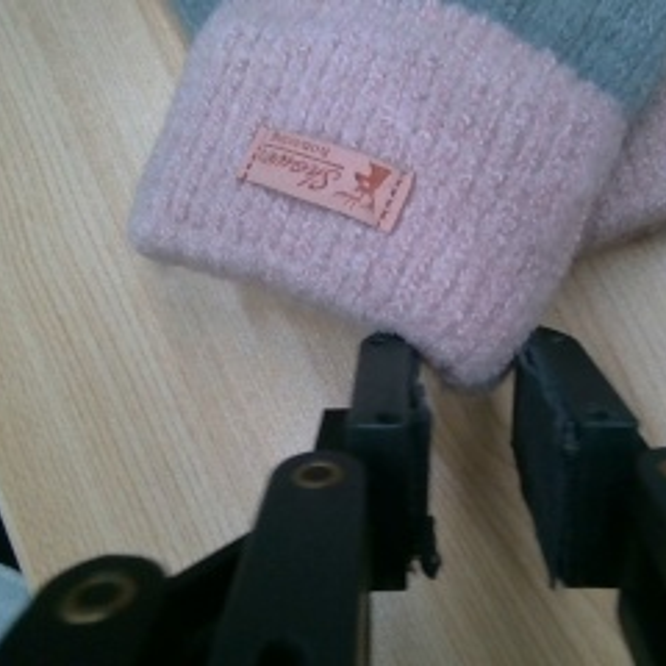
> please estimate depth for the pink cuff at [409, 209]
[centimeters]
Maybe 10.5 centimeters.
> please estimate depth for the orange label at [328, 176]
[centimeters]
Maybe 10.5 centimeters.
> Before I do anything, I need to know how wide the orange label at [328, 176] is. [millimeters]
Best guess: 11 millimeters.
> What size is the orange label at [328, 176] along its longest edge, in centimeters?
It's 2.9 centimeters long.
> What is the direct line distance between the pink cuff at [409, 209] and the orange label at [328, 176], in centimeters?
About 1.5 centimeters.
